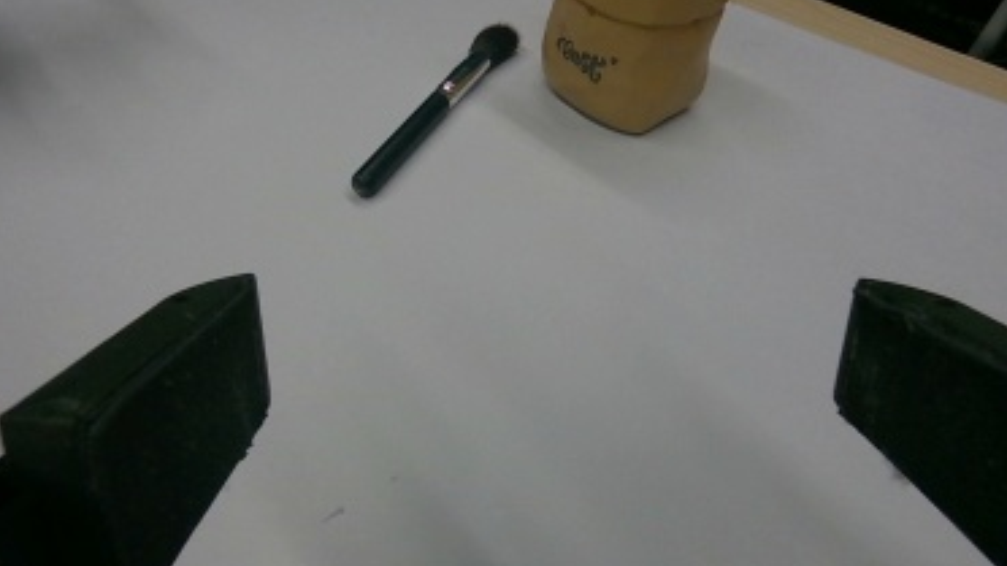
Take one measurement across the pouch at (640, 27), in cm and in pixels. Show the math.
True size ≈ 7.8 cm
Endpoints: (549, 8), (711, 43)
Size in the image = √((711 − 549)² + (43 − 8)²) = 166 px
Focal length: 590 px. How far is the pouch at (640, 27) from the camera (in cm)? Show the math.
Distance = focal length × true size / size in the image = 590 × 7.8 / 166 = 27.7 cm
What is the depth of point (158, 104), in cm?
31.1
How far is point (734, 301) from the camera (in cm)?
22.7
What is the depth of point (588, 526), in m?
0.171
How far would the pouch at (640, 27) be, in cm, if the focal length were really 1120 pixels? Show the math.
Distance = focal length × true size / size in the image = 1120 × 7.8 / 166 = 52.6 cm
